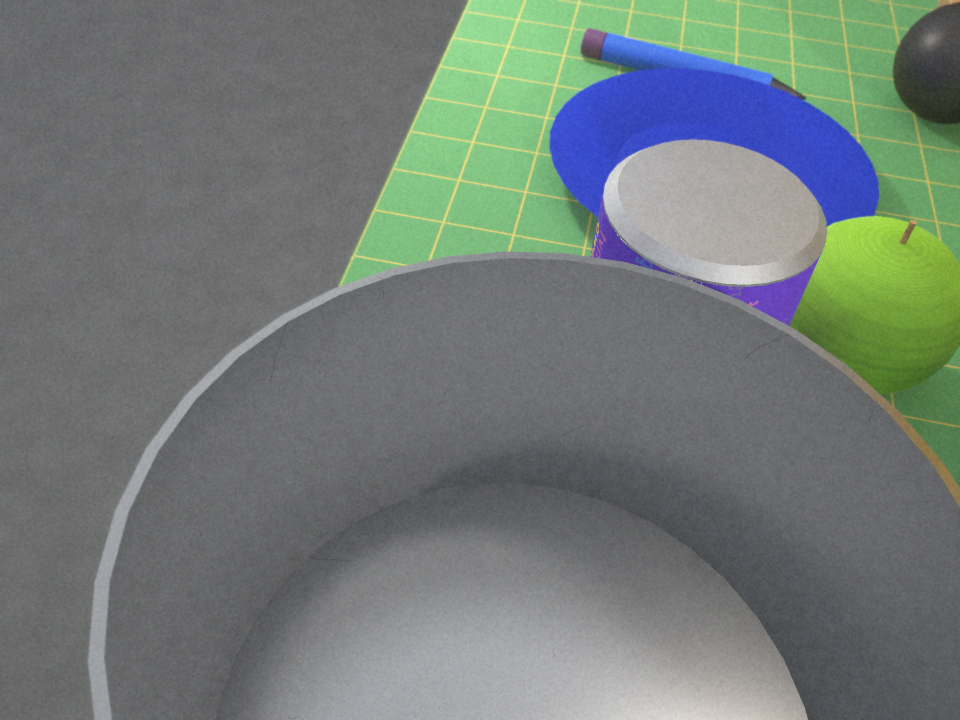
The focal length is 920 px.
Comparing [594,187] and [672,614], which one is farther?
[594,187]

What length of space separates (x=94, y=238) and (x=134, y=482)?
1701 mm

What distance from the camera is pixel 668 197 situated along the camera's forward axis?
30.0 cm

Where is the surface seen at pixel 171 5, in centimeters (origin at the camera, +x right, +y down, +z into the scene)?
(-79.5, -91.4, 236.5)

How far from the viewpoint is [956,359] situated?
41.3 centimetres

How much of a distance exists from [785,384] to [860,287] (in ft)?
0.362

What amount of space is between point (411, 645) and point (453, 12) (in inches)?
92.82

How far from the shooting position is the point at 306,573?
1.044ft

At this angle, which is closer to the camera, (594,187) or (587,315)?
(587,315)

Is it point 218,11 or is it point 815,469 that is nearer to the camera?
point 815,469

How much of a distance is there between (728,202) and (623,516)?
12.1cm

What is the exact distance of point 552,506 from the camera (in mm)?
343

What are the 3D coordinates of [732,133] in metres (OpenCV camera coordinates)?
(0.142, -0.128, 0.517)

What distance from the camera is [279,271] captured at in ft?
5.659

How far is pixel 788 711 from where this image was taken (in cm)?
29.6

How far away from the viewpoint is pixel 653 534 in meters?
0.337

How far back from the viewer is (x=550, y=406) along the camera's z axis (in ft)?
1.035
